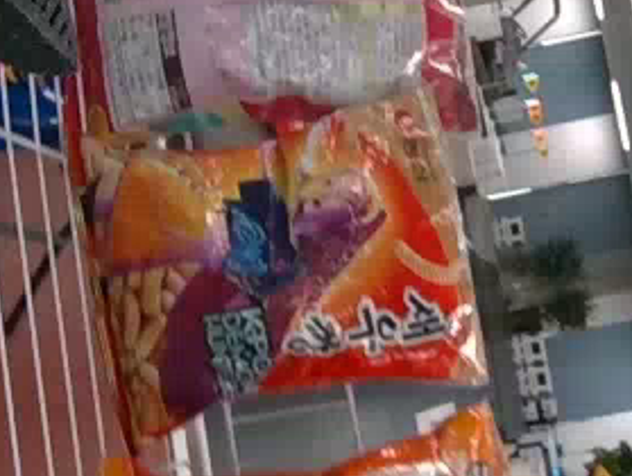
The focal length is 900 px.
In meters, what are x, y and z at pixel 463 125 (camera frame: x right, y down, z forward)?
(0.087, -0.066, 0.522)

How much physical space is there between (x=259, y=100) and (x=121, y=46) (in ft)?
0.246

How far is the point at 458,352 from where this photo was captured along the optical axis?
18.88 inches

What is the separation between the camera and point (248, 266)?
17.80 inches

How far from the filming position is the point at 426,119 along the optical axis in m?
0.501

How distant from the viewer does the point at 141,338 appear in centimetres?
45.3

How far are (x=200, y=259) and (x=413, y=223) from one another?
113 mm

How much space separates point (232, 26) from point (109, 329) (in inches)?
6.65

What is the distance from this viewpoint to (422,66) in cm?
51.1

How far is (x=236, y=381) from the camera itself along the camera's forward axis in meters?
0.450

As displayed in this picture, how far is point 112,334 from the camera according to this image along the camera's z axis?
0.463 meters

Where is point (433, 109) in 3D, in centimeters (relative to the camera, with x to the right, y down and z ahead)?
(6.7, -7.2, 50.5)

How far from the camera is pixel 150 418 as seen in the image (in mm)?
459

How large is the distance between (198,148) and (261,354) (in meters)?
0.127

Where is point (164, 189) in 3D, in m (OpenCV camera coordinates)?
(-0.074, -0.024, 0.460)

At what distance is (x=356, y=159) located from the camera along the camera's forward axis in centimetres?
47.8
